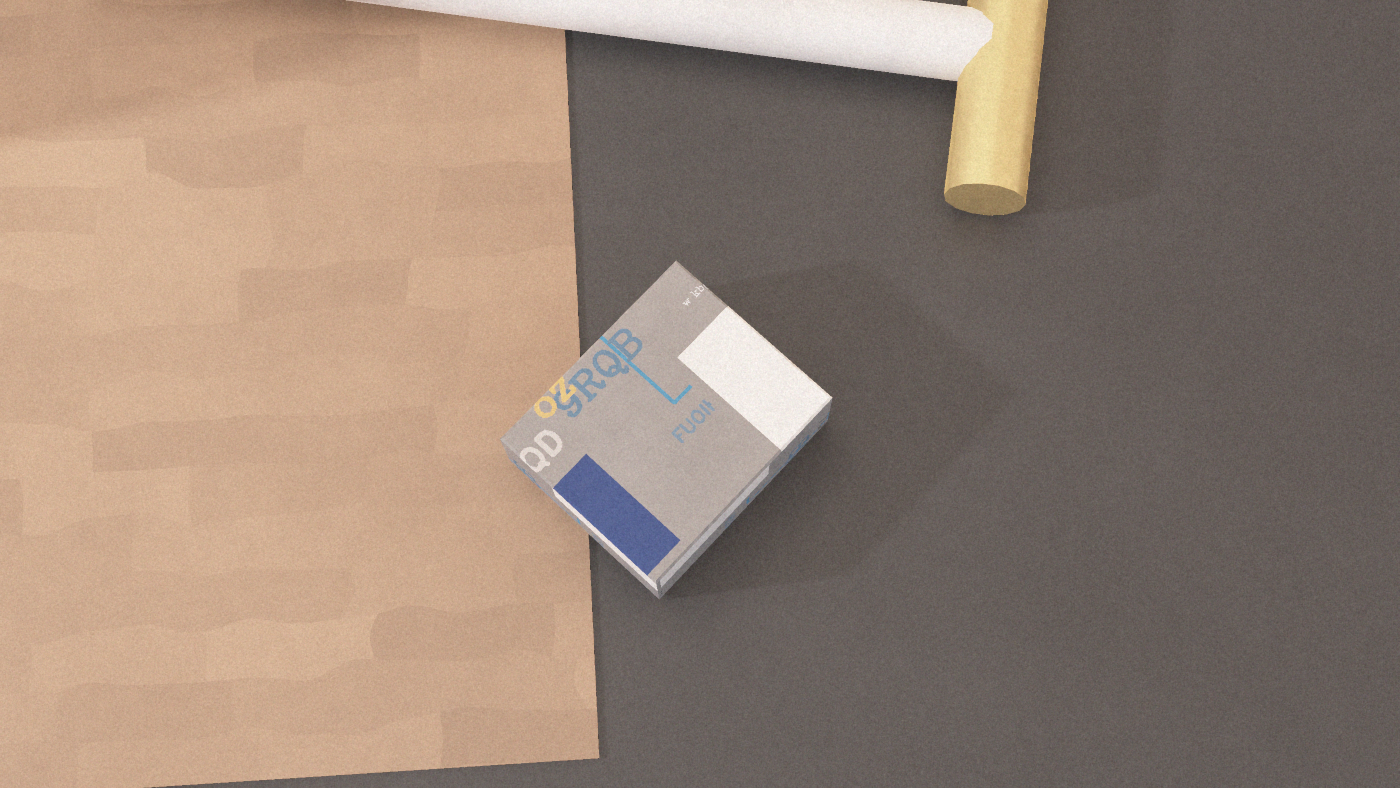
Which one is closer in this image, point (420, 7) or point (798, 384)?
point (798, 384)

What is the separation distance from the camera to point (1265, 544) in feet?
1.933

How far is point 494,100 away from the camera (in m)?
0.633

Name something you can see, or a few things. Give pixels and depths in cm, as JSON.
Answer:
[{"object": "box", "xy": [667, 428], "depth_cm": 56.9}]

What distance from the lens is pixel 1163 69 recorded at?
63.4 centimetres

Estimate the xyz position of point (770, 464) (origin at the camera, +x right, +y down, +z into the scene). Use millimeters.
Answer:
(22, 22, 568)

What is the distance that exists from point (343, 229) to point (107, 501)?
118mm

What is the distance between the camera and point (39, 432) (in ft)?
1.977

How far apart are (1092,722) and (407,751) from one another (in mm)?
214

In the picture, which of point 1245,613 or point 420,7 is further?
point 420,7

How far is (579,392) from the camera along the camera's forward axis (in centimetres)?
57.3

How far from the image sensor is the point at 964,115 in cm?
60.6

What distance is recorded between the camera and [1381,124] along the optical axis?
0.628m

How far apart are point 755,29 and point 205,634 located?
267 millimetres

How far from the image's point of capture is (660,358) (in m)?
0.575

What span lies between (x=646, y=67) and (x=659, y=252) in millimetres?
68

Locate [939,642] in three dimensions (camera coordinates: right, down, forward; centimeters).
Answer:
(7.6, 7.9, 58.2)
